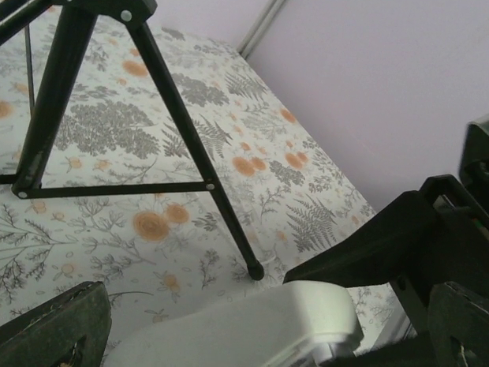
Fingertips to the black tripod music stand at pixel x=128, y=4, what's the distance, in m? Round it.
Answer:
approx. 0.18 metres
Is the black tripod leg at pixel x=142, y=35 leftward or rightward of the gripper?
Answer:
left
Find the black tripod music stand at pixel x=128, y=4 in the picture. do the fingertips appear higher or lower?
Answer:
lower
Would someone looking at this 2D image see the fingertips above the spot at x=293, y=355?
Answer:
yes
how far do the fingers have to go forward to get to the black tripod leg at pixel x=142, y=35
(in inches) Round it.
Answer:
approx. 6 inches
